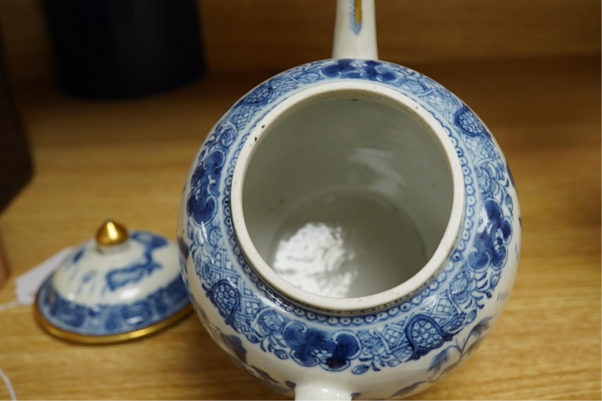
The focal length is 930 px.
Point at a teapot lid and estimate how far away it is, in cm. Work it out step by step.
Location: (114, 288)
Endpoints: (35, 314), (178, 268)
Size in the image = sqrt((178 - 35)^2 + (314 - 268)^2) = 150 px
Actual size ≈ 5.7 cm
Depth = focal length * actual size / size in the image = 930 * 5.7 / 150 = 35.3 cm
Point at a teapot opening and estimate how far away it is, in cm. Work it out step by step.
Location: (347, 197)
Endpoints: (236, 235), (457, 157)
Size in the image = sqrt((457 - 236)^2 + (235 - 157)^2) = 234 px
Actual size ≈ 8.6 cm
Depth = focal length * actual size / size in the image = 930 * 8.6 / 234 = 34.2 cm
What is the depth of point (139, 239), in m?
0.366
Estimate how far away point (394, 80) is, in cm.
29.2
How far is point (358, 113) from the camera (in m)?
0.338
